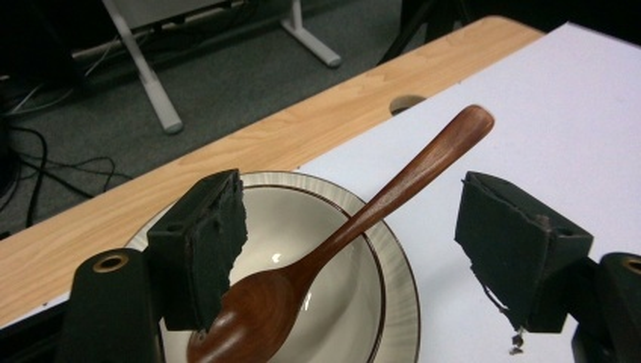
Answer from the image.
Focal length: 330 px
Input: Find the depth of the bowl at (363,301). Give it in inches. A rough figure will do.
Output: Estimated at 6 in.
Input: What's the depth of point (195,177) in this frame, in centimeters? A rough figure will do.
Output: About 31 cm from the camera.
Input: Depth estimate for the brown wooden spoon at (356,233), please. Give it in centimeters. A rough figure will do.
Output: Close to 15 cm.
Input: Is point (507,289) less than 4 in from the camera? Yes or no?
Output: yes
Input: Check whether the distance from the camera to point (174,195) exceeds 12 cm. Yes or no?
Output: yes
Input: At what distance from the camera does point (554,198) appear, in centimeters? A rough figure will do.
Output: Somewhere near 25 cm.
